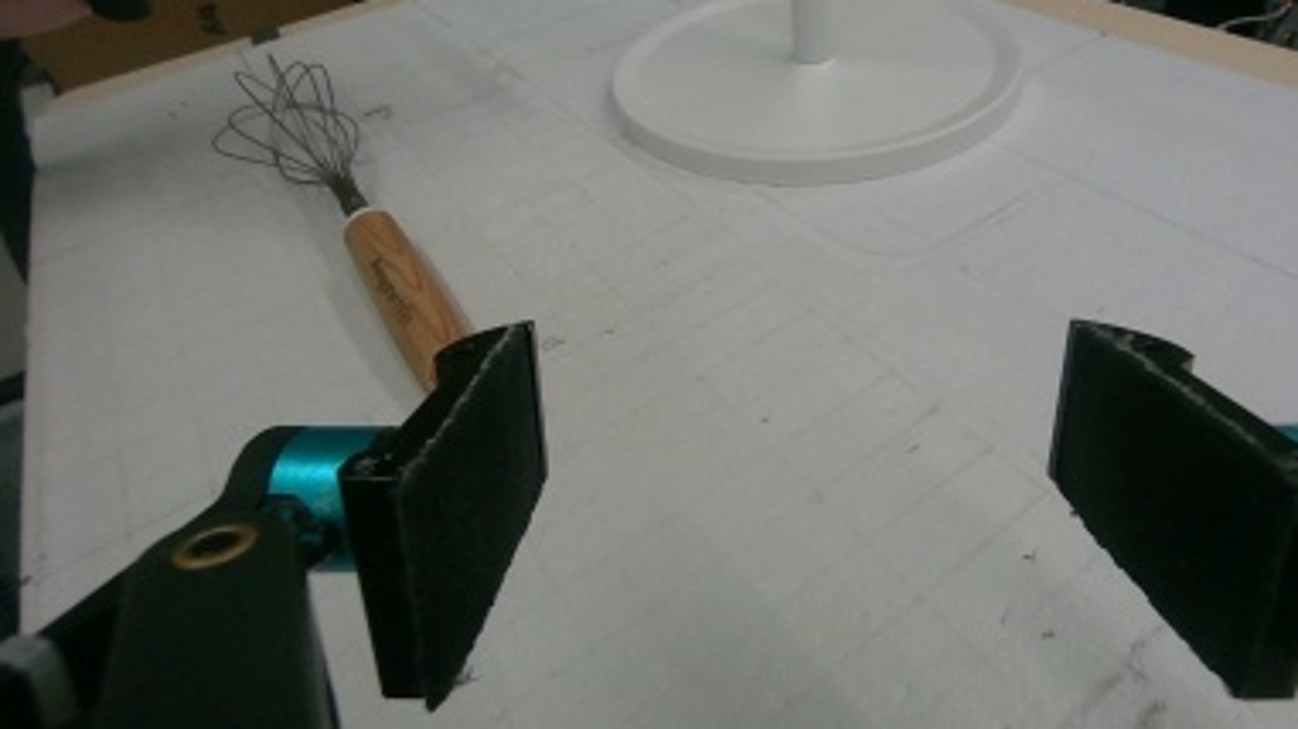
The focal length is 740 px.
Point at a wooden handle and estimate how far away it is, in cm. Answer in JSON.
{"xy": [424, 318], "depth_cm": 24.7}
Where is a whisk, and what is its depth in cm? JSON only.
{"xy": [294, 134], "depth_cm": 40.2}
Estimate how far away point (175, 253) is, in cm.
32.9
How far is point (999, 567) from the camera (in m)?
0.184
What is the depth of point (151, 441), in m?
0.246
